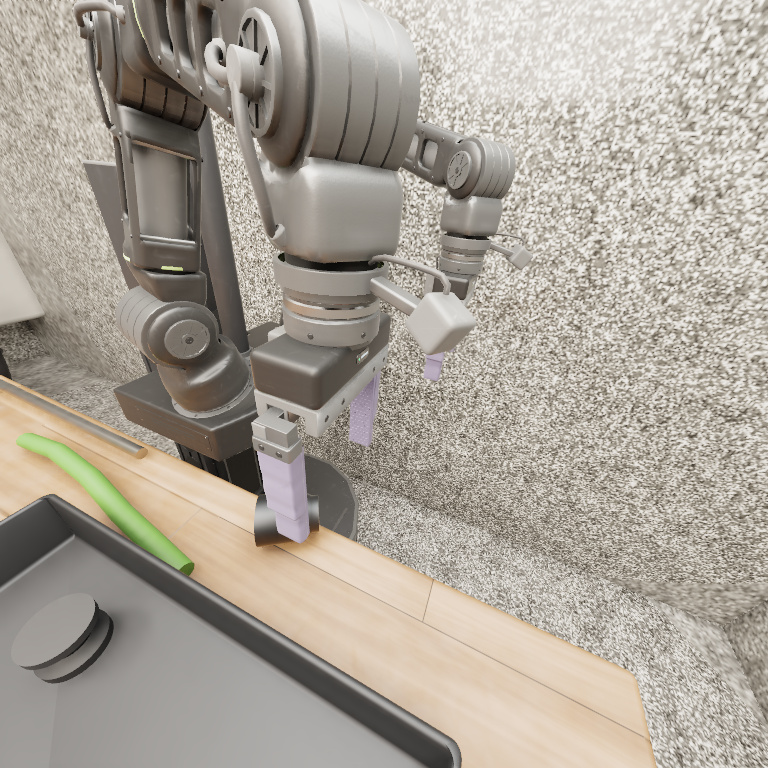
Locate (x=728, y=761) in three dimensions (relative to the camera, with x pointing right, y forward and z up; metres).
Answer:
(0.944, 0.825, -1.035)

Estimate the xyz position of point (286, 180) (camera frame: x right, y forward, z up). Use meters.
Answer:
(-0.048, 0.148, 0.100)

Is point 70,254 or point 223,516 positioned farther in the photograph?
point 70,254

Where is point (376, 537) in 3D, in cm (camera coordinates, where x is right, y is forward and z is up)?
(-3.2, 127.7, -65.1)

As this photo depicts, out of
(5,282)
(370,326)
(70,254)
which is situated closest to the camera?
(370,326)

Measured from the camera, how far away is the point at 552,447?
1.029m

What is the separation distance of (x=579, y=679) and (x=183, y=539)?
538 millimetres

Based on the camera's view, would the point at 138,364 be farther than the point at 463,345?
Yes

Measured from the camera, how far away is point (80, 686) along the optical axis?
30.2 cm

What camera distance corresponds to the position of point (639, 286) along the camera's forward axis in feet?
2.425

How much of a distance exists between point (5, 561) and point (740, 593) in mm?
1846

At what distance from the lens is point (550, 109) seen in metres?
0.657

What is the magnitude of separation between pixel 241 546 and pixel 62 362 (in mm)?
2785

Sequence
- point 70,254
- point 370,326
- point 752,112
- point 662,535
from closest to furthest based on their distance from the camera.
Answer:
1. point 370,326
2. point 752,112
3. point 662,535
4. point 70,254

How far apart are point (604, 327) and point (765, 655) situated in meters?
1.186

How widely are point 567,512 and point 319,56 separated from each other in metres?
1.382

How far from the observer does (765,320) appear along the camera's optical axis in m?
0.681

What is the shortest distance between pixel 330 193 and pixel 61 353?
3.070 metres

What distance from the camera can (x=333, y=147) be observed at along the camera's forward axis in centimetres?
13.1

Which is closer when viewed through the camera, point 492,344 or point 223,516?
point 223,516

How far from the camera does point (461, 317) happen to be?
0.485ft

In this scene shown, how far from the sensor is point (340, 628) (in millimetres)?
367

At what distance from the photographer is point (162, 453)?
0.572 metres
